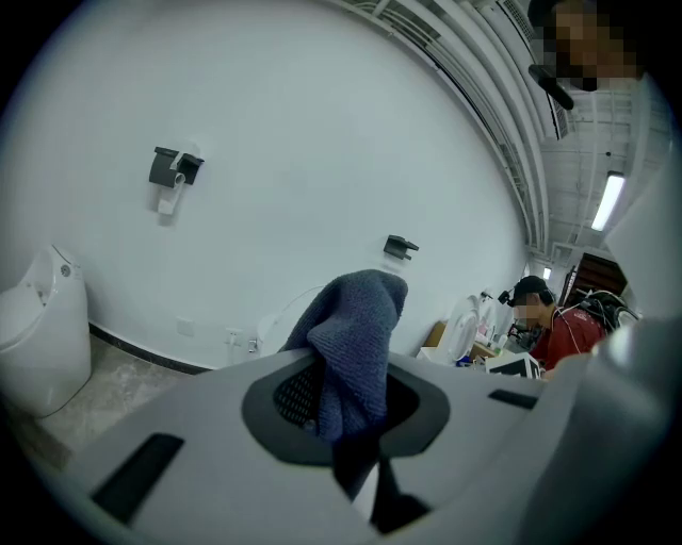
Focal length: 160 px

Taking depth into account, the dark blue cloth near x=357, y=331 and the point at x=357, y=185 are seventy-eight centimetres apart.
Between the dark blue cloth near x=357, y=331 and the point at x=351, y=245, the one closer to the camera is the dark blue cloth near x=357, y=331.
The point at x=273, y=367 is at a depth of seven centimetres.
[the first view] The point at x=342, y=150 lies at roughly sixty-five centimetres from the camera.
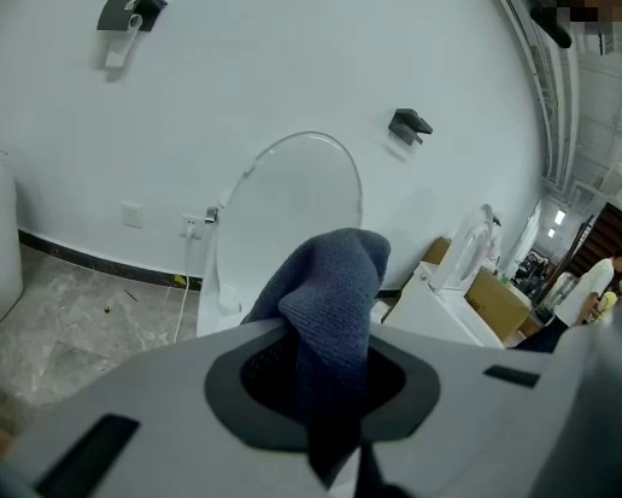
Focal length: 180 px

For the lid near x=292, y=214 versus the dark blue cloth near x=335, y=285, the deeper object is the lid.
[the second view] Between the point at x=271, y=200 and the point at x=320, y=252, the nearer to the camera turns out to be the point at x=320, y=252.
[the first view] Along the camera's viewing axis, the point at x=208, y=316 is sixty-one centimetres out.
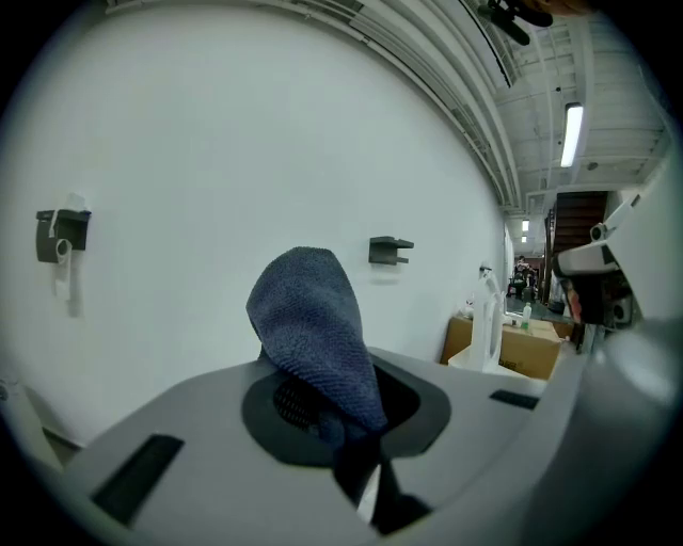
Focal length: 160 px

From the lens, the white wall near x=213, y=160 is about thirty-three centimetres away.
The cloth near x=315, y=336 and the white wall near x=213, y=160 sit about fifty-four centimetres from each other.
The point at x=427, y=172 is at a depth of eighty-six centimetres.
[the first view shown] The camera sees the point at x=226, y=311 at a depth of sixty-four centimetres.
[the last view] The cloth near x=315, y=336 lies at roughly seven centimetres from the camera.
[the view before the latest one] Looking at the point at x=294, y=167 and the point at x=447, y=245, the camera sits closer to the point at x=294, y=167.
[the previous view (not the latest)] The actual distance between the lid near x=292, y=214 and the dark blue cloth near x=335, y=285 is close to thirty-four centimetres.
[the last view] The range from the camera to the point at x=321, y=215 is fifty-one centimetres.
